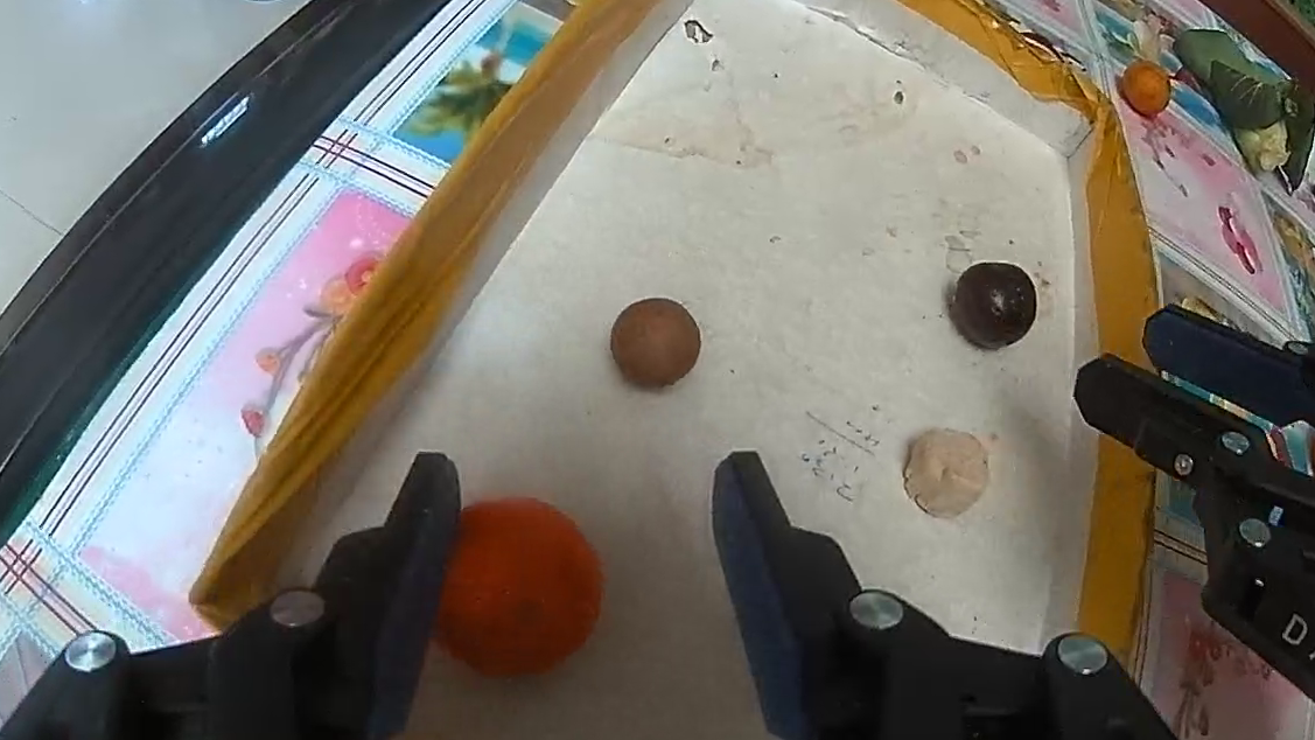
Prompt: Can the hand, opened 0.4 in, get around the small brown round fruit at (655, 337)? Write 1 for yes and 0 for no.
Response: 0

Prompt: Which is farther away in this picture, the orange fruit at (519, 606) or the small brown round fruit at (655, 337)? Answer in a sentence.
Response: Of the orange fruit at (519, 606) and the small brown round fruit at (655, 337), the one with the larger depth is the small brown round fruit.

